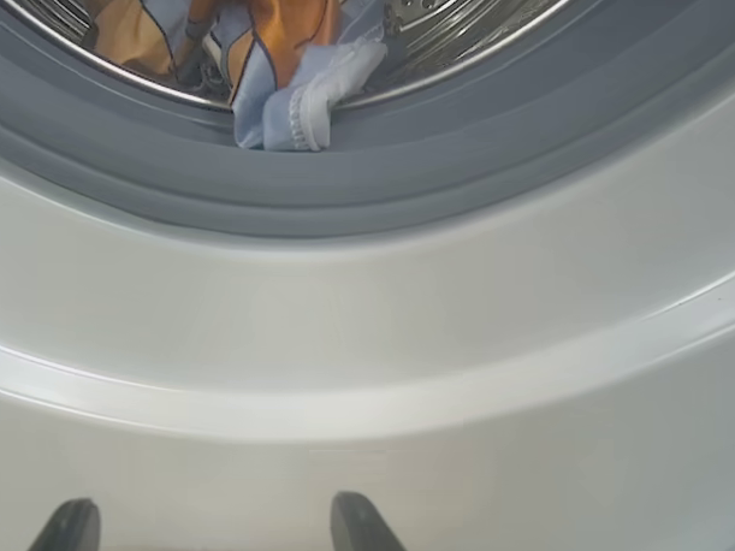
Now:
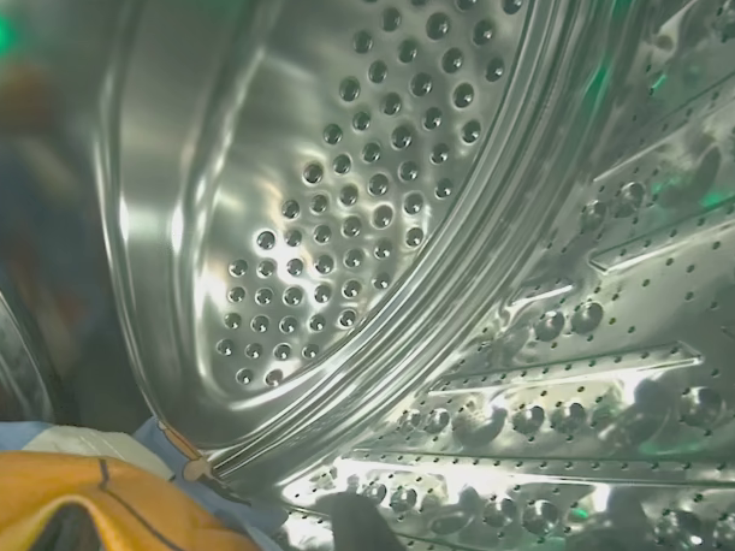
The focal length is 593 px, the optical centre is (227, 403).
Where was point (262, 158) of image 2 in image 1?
out of view
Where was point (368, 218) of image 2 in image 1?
out of view
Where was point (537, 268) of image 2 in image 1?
out of view
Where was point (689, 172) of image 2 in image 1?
out of view
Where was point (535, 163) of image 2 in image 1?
out of view
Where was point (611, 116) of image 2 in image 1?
out of view
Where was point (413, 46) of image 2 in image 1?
out of view
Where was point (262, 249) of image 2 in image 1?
out of view
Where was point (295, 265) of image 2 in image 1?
out of view
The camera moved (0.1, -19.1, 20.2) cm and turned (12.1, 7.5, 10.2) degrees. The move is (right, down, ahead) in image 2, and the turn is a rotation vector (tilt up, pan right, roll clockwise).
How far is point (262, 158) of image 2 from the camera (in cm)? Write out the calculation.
Match in image 1: out of view, so can't triangulate
Estimated depth ≈ 27.2 cm
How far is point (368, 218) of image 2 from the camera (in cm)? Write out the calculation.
Match in image 1: out of view, so can't triangulate
Estimated depth ≈ 29.4 cm
